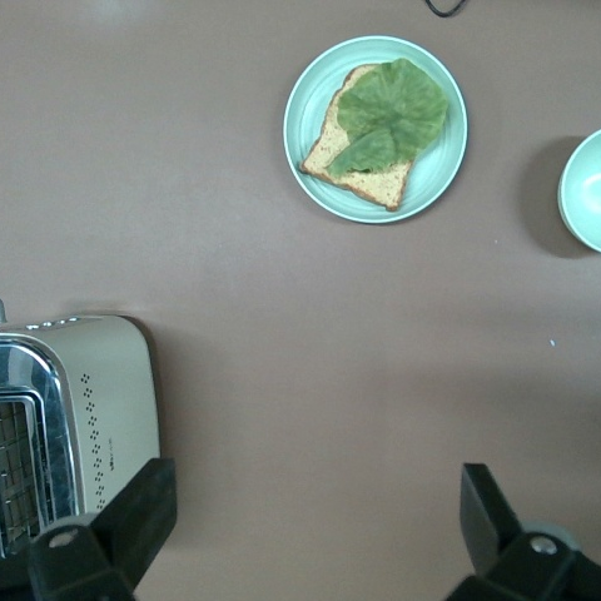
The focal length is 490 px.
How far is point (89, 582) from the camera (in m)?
0.09
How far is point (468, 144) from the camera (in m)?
0.55
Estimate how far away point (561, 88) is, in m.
0.54
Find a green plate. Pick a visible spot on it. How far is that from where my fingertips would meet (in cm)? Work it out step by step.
Where the fingertips would meet: pixel (319, 489), depth ≈ 16.4 cm
Green plate: pixel (436, 168), depth ≈ 54.1 cm
Forward = object depth − fingertip depth = 54.1 − 16.4 = 37.7 cm
Right of the fingertips ≈ 10.7 cm
Down from the fingertips ≈ -21.6 cm
Straight-line distance = √(forward² + right² + down²) = √(37.7² + 10.7² + (-21.6)²) = 44.7 cm
